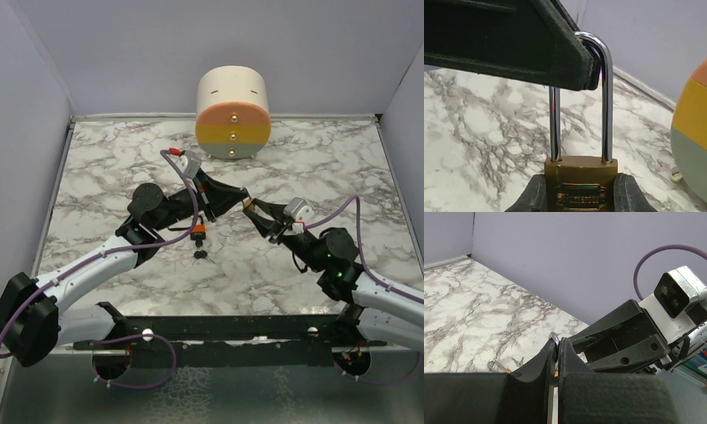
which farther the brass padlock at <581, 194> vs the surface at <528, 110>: the surface at <528, 110>
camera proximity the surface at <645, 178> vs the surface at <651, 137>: the surface at <645, 178>
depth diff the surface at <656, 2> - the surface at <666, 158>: 156 mm
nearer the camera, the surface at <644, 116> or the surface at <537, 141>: the surface at <537, 141>
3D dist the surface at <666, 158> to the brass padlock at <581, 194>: 483 mm
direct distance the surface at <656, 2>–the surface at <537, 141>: 400 mm
